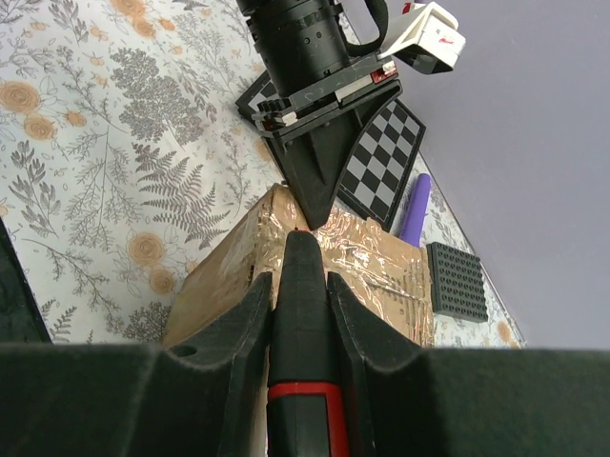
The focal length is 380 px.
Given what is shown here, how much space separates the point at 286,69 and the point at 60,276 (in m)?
0.303

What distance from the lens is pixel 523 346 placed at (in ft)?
2.490

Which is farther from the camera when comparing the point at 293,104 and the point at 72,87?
the point at 72,87

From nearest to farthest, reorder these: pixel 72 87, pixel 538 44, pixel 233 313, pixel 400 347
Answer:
1. pixel 400 347
2. pixel 233 313
3. pixel 72 87
4. pixel 538 44

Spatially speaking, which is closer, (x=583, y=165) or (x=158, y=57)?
(x=158, y=57)

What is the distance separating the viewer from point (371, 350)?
0.246 ft

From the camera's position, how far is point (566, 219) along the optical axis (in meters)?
0.658

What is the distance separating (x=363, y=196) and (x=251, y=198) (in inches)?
7.70

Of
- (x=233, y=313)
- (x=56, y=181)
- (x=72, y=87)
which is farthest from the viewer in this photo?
(x=72, y=87)

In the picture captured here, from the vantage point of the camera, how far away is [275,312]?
0.116 m

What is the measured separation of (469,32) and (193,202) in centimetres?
58.9

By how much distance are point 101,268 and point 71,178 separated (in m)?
0.107

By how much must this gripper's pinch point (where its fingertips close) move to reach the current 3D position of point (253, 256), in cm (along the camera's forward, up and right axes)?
(10.4, 0.3, -3.4)

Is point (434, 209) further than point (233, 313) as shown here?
Yes

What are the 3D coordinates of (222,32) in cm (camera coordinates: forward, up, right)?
(60.4, 32.5, -13.5)

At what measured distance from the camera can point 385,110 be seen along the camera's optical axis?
0.737 meters

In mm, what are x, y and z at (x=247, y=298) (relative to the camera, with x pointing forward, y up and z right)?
(113, -20, -17)

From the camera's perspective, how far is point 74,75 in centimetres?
44.9

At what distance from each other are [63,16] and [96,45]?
1.88 inches

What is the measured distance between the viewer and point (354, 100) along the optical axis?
257 mm

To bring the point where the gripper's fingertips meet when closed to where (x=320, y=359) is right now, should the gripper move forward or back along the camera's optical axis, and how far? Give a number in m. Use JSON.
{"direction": "back", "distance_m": 0.054}

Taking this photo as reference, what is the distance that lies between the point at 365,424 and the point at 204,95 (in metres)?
0.556

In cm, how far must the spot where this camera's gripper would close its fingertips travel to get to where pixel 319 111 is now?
14.2

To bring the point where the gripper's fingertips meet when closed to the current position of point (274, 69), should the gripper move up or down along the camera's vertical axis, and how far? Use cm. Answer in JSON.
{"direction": "up", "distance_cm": 13.2}

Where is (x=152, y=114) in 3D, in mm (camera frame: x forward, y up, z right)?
(486, 154, -199)

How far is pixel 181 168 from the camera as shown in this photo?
48.2 cm

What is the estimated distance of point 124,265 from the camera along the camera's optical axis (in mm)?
406
